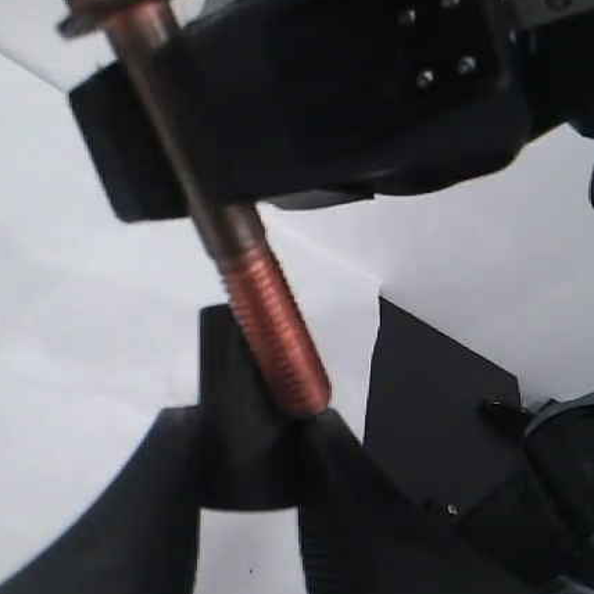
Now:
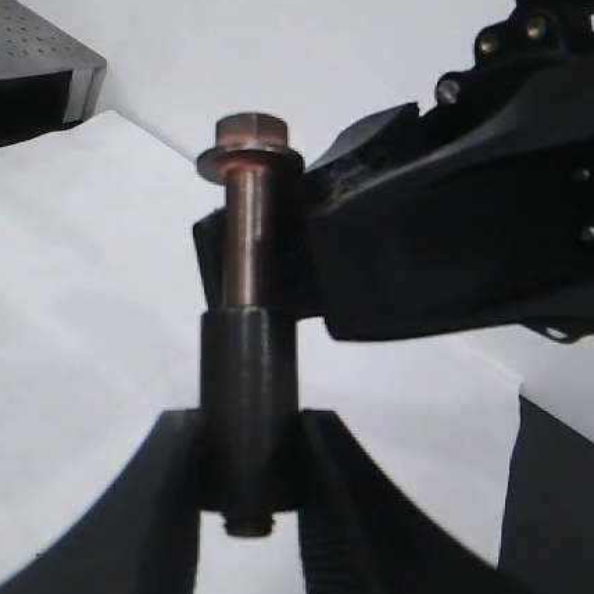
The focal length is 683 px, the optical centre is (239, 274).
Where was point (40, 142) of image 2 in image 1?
out of view
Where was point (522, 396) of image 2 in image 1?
[382, 297]
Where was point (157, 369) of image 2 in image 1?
[19, 299]
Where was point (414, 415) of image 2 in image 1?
hidden
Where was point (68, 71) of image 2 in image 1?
out of view
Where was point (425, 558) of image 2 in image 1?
on the gripper
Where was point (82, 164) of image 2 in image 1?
out of view
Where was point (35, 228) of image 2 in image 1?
out of view
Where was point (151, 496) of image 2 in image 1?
on the gripper
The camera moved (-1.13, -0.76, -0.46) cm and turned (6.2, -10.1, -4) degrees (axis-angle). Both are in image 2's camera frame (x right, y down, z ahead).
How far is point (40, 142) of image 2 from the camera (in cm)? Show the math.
Match in image 1: out of view, so can't triangulate
Estimated depth ~ 74.3 cm
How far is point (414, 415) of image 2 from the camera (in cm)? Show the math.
Match in image 1: hidden, so can't triangulate
Estimated depth ~ 63.6 cm
